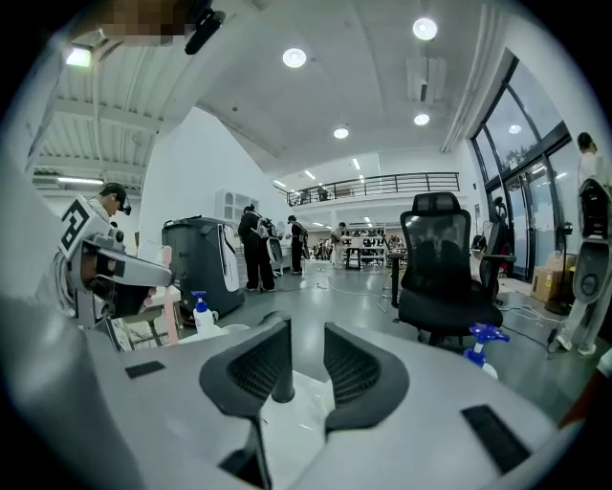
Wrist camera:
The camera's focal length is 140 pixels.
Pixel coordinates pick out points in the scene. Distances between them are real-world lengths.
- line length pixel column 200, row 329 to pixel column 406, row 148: 7.19 m
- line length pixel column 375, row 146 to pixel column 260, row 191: 4.89 m
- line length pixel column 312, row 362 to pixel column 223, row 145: 3.78 m
